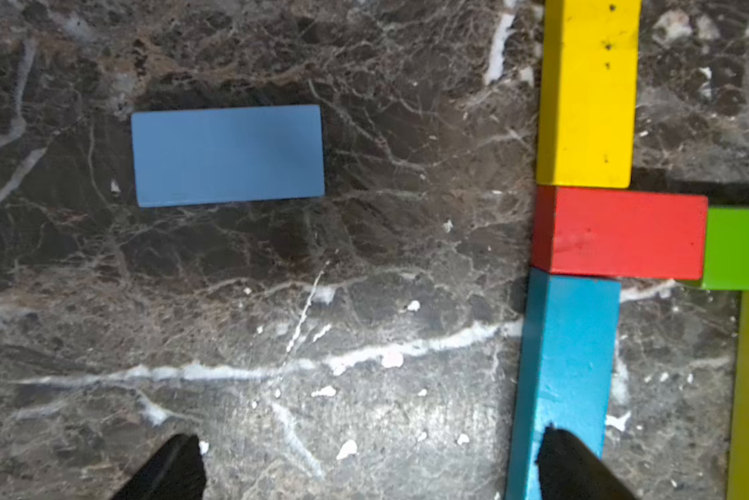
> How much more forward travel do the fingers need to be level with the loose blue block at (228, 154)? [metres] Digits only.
0.08
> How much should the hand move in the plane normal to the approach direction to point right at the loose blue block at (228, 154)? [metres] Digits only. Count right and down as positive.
[-0.04, -0.03]
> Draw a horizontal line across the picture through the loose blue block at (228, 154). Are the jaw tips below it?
yes
